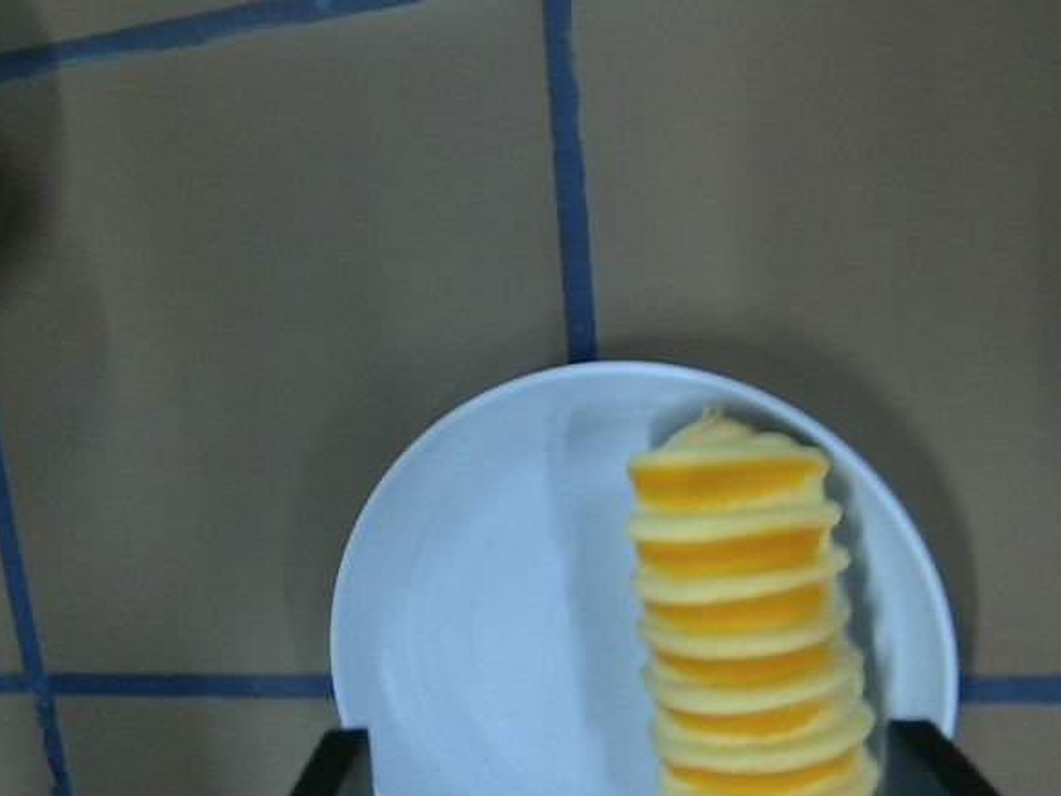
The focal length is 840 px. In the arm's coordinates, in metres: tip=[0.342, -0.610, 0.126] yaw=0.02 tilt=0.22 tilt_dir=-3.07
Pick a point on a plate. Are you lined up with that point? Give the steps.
Plate: at (486, 647)
Spot straight below the gripper: (669, 606)
Gap right in the image ≈ -0.070 m
Gap up in the image ≈ -0.032 m
Image right, in the arm's axes = (cos(yaw), sin(yaw)) = (cos(0.02), sin(0.02)) = (1.000, 0.020)
Image up, in the arm's axes = (-sin(yaw), cos(yaw)) = (-0.020, 1.000)
Move = gap right × image right + gap up × image up = -0.070 × (1.000, 0.020) + (-0.032) × (-0.020, 1.000) = (-0.069, -0.033) m
Target = tip + move = (0.342, -0.610) + (-0.069, -0.033) = (0.273, -0.643) m
Distance to move = √((-0.069)² + (-0.033)²) = 0.076 m
Lined up (within 0.02 m)? 0.076 ≥ 0.02, so no
